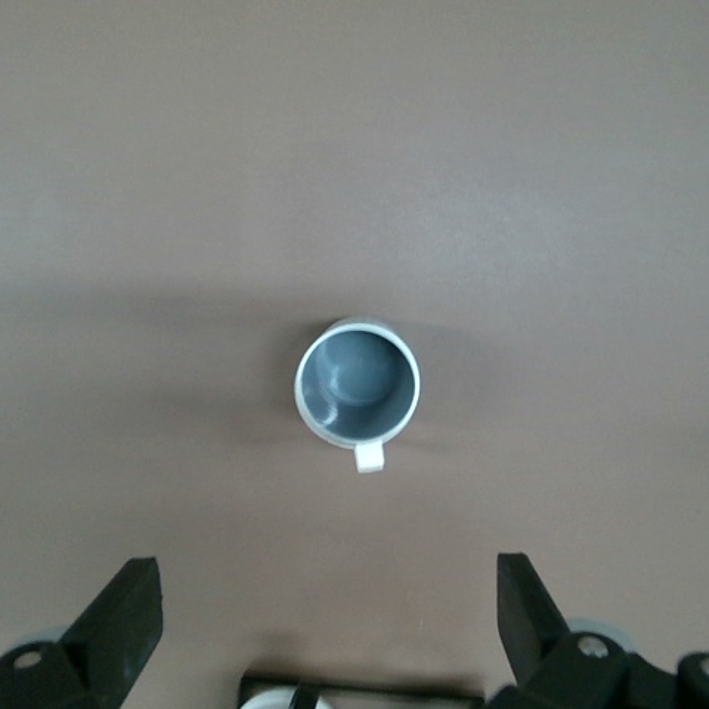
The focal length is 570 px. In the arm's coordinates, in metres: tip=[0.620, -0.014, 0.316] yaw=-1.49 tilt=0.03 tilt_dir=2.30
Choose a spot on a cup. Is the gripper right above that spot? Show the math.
Cup: pixel (358, 372)
Going straight down, the gripper lands at: (360, 377)
Offset right in the picture: about -0.002 m
Offset up in the picture: about 0.003 m
Picture right, in the arm's axes = (cos(yaw), sin(yaw)) = (cos(-1.49), sin(-1.49)) = (0.081, -0.997)
Picture up, in the arm's axes = (-sin(yaw), cos(yaw)) = (0.997, 0.081)
Move = offset right * picture right + offset up * picture up = -0.002 * (0.081, -0.997) + 0.003 * (0.997, 0.081) = (0.003, 0.002) m
Goal = tip + move = (0.620, -0.014) + (0.003, 0.002) = (0.623, -0.012) m
Distance to move = sqrt(0.003^2 + 0.002^2) = 0.004 m
Lined up (within 0.02 m)? 0.004 < 0.02, so yes
